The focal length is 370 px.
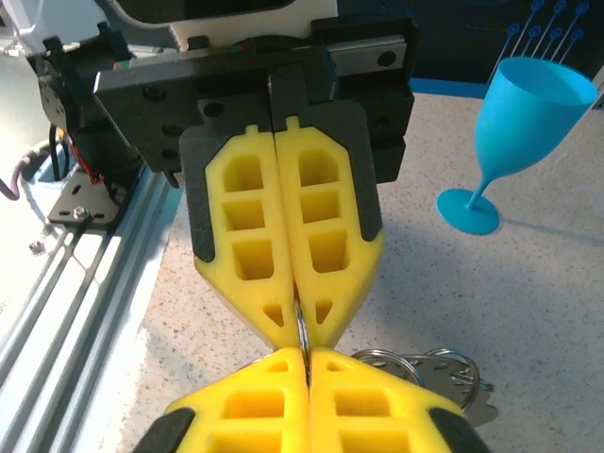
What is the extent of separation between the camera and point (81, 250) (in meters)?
0.359

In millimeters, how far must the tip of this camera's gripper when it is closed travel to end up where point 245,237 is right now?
37

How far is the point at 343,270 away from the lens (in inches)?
3.79

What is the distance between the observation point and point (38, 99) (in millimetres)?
522

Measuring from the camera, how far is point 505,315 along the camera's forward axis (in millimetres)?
352

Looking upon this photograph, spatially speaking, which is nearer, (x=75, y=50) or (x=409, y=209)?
(x=75, y=50)

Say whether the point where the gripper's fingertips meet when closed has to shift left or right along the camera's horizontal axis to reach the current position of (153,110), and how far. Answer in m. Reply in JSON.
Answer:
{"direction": "left", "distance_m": 0.048}

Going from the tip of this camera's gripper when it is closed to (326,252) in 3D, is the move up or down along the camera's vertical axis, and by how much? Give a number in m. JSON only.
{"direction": "up", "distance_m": 0.028}

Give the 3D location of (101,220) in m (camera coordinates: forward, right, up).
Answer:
(0.374, -0.205, 0.010)

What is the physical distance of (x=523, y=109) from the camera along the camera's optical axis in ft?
0.995

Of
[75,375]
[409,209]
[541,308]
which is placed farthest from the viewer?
[409,209]

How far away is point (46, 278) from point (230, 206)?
323 millimetres

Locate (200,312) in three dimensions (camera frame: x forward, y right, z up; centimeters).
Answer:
(32.7, -9.1, -7.3)

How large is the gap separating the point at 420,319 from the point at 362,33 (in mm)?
281

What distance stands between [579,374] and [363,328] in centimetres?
19.2

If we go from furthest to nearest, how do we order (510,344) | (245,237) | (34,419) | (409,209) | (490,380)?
(409,209) → (510,344) → (490,380) → (34,419) → (245,237)

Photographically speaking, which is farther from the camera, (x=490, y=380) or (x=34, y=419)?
(x=490, y=380)

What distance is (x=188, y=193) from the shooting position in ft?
0.328

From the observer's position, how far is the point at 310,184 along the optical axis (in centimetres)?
11.0

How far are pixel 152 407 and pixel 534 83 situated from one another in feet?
1.429

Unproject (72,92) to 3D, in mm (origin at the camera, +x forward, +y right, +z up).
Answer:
(317, -200, 120)

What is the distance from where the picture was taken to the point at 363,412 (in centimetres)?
7.3

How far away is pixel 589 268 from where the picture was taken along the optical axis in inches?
15.69

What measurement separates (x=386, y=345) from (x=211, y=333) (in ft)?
0.497

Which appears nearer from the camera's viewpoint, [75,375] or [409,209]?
[75,375]

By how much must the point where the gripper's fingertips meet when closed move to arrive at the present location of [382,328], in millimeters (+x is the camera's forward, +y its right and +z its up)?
(239, 70, -54)

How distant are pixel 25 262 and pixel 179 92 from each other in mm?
331
